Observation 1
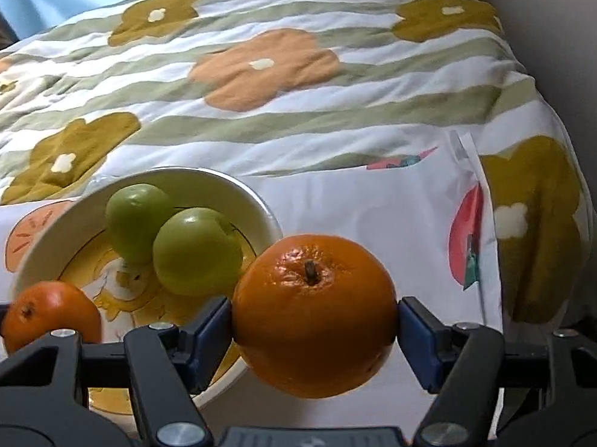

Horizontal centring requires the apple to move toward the right.
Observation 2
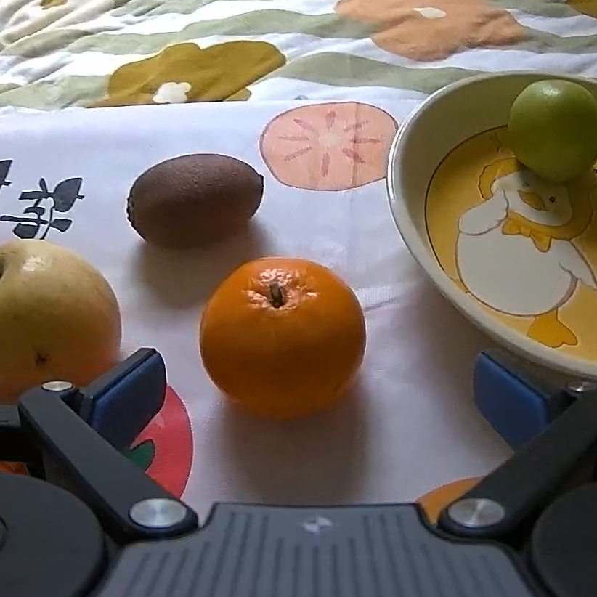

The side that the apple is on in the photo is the left.
